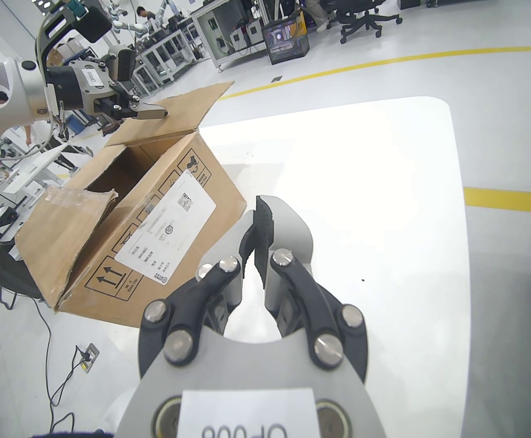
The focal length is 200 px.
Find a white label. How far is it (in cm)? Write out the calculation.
Location: (157, 246)
Endpoints: (139, 272), (201, 186)
Size in pixels = sqrt((201 - 139)^2 + (272 - 186)^2) = 106 px
Physical size: about 13.0 cm
Depth = focal length * physical size / size in pixels = 200 * 13.0 / 106 = 24.5 cm
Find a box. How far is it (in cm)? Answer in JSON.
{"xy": [71, 242], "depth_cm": 19.1}
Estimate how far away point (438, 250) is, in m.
0.21
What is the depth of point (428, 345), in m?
0.17
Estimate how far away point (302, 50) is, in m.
2.39
